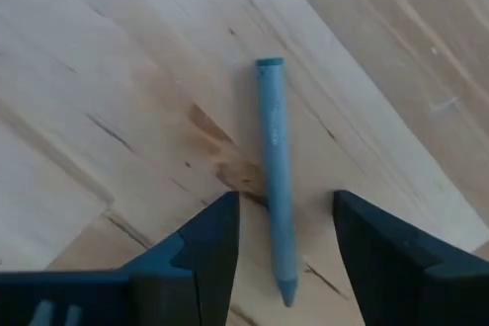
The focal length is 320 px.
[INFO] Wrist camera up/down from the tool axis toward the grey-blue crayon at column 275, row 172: Up
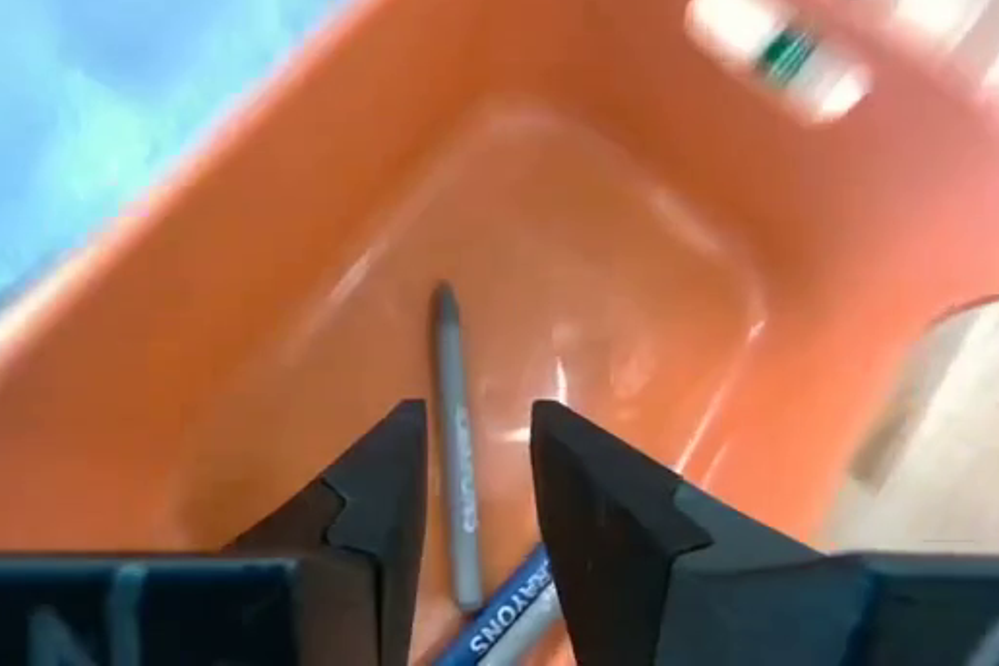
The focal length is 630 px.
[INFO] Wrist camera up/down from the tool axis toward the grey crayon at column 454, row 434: Down
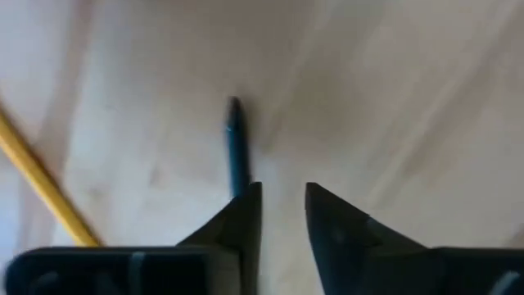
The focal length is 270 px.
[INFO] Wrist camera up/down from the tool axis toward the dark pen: Up
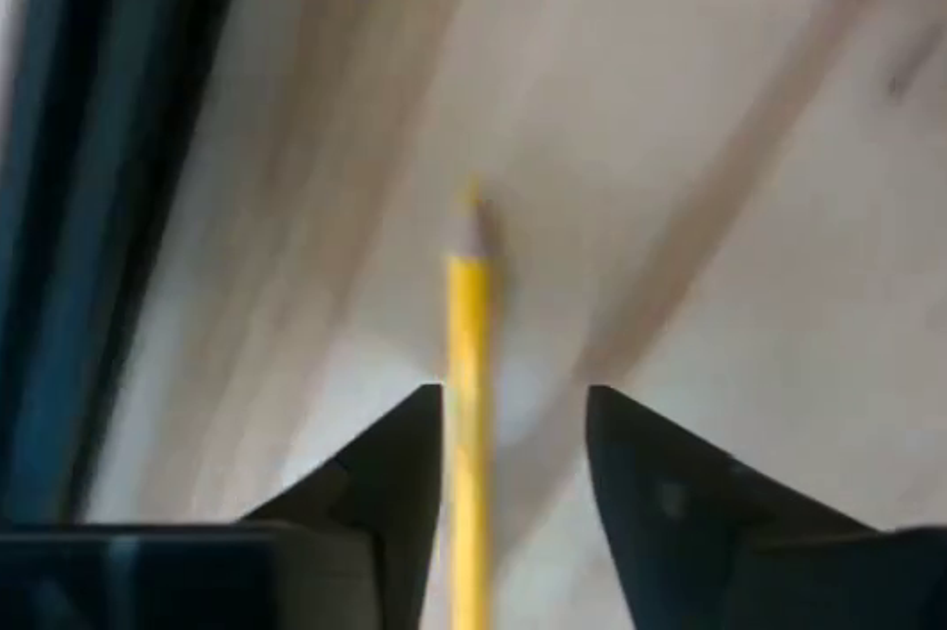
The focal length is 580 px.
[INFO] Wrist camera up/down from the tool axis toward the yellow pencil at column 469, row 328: Up
